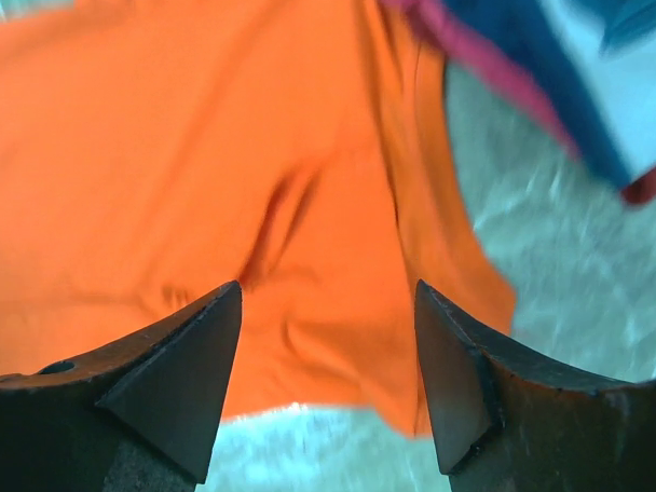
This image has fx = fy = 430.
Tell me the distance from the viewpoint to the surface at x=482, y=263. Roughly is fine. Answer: 277 millimeters
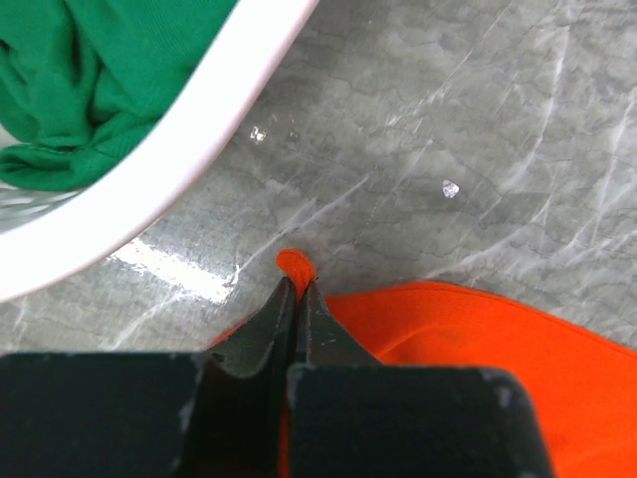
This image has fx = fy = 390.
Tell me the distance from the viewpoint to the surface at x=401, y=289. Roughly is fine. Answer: 160 millimeters
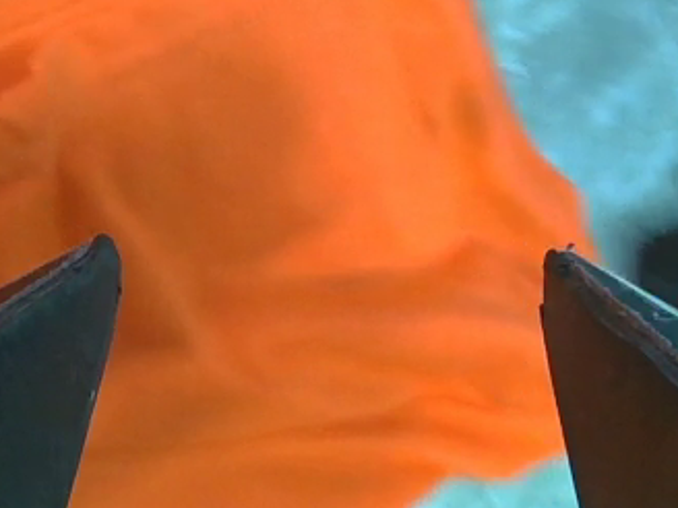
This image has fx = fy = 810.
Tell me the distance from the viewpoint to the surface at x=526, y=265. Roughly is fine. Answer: 302 millimeters
